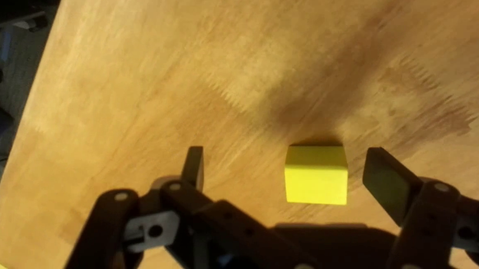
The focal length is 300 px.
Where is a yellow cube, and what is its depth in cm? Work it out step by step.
Position in the image: (316, 168)
Edge pixels: (284, 174), (347, 175)
Apparent size = sqrt((347 - 284)^2 + (175 - 174)^2) = 63 px
Physical size ≈ 3.3 cm
Depth = focal length * physical size / apparent size = 300 * 3.3 / 63 = 15.7 cm
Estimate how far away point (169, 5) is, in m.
0.17
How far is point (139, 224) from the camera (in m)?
0.11
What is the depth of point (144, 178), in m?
0.25
